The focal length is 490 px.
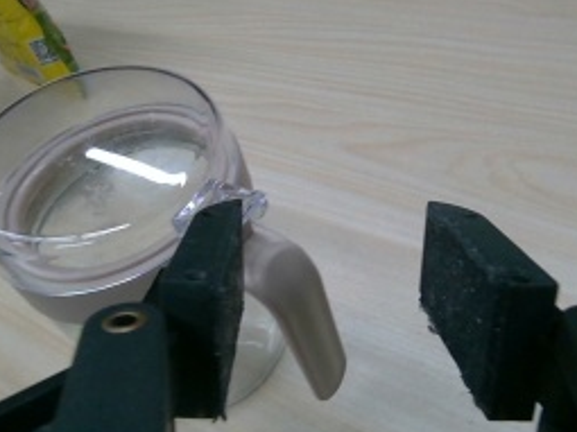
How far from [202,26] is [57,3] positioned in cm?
19.5

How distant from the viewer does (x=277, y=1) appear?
0.419m

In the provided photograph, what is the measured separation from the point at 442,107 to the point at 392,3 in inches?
5.49

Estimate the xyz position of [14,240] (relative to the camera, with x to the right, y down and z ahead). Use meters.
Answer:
(-0.075, 0.007, 0.135)

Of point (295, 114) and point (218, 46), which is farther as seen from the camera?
point (218, 46)

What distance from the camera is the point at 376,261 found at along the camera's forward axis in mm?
227

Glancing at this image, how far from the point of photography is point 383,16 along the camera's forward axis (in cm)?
37.3

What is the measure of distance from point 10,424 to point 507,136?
0.871ft

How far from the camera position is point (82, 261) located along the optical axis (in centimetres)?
12.8

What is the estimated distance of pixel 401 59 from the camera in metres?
0.332

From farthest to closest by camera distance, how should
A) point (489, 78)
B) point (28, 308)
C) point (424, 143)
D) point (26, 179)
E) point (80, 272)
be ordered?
1. point (489, 78)
2. point (424, 143)
3. point (28, 308)
4. point (26, 179)
5. point (80, 272)

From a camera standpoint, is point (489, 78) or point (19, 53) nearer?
point (489, 78)

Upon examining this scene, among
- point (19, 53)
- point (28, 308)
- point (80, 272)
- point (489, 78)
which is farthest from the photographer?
point (19, 53)

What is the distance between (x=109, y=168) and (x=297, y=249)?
68 mm

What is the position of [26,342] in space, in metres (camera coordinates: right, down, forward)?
(-0.122, 0.059, 0.230)

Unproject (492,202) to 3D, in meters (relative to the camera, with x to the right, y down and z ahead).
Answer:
(0.099, -0.007, 0.239)

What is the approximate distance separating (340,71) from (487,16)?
118mm

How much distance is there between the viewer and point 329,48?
1.164 ft

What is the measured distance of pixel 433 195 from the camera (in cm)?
24.8

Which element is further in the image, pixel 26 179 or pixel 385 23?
pixel 385 23

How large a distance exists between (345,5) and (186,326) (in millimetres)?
376

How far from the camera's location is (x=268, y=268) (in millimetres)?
110

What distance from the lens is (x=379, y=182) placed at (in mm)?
259
